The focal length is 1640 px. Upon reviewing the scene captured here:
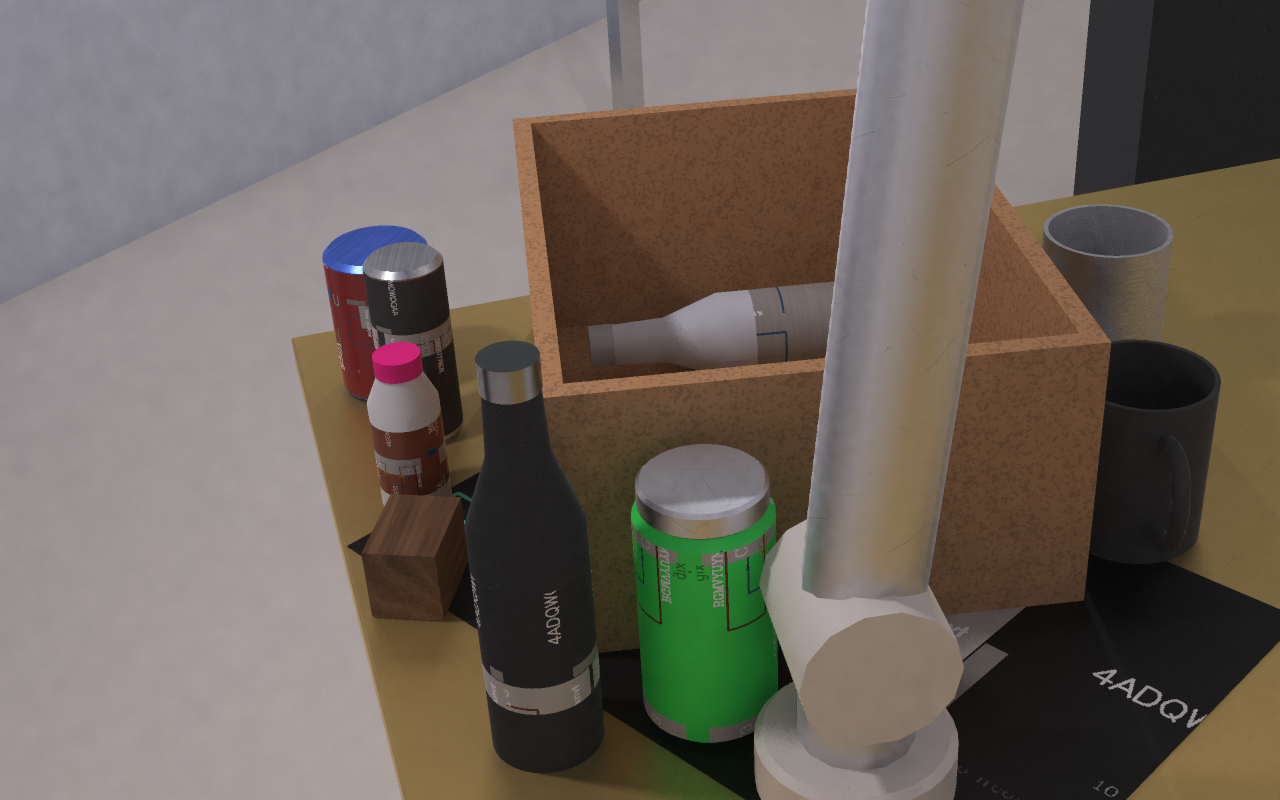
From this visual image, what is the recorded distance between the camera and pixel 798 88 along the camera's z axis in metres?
4.184

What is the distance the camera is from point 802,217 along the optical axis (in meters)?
1.234

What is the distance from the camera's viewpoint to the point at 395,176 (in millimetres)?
3829

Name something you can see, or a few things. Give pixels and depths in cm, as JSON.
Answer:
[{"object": "block", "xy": [415, 557], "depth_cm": 94.2}, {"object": "bottle", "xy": [531, 577], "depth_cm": 78.6}]

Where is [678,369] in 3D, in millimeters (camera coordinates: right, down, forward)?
(28, -22, 1196)

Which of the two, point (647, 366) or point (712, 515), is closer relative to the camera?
point (712, 515)

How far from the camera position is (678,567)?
2.623ft

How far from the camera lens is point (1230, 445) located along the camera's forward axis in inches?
42.49

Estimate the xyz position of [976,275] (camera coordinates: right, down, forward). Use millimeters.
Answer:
(139, -51, 677)

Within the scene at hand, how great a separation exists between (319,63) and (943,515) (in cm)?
325.5

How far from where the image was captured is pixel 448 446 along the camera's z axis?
1.130m

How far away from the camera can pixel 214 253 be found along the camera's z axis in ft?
11.539

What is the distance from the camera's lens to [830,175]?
1.219 meters

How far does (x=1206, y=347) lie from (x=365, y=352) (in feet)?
1.985

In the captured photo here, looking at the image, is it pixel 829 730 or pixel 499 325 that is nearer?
pixel 829 730

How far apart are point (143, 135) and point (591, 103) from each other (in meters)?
1.151

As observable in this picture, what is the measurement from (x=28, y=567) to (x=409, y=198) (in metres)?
1.426

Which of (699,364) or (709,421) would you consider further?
(699,364)
